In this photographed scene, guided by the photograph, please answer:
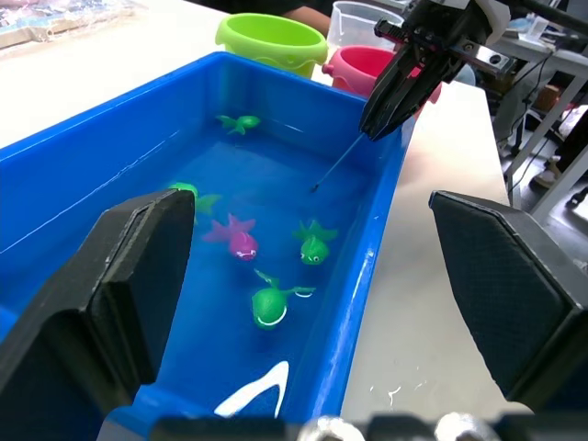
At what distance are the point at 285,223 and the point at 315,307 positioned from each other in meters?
0.071

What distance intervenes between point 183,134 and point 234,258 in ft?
0.464

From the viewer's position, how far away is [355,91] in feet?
1.011

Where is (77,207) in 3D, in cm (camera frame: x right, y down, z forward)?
(-13.6, -0.8, 22.8)

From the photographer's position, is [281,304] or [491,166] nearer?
[281,304]

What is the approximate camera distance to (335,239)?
257mm

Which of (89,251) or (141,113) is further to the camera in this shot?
(141,113)

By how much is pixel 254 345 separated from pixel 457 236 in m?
0.135

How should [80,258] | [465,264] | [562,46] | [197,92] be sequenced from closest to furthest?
[80,258] → [465,264] → [197,92] → [562,46]

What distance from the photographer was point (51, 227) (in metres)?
0.214

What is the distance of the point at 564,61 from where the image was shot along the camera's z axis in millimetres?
1041

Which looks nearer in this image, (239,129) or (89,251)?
(89,251)

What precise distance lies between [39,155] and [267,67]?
20.2cm

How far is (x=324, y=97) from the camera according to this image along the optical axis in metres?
0.301

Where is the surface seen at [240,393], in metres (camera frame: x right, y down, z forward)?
(-0.025, 0.083, 0.172)

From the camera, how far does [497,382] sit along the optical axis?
7.2 cm

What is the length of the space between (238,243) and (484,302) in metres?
0.179

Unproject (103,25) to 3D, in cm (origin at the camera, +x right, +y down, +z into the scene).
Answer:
(-28.7, -29.5, 54.5)

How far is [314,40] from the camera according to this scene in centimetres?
39.9

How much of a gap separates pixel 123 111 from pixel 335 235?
16.5cm

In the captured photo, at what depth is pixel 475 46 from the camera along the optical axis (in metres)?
0.227

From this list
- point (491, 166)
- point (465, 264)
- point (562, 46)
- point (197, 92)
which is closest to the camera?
point (465, 264)

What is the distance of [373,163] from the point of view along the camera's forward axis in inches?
12.18
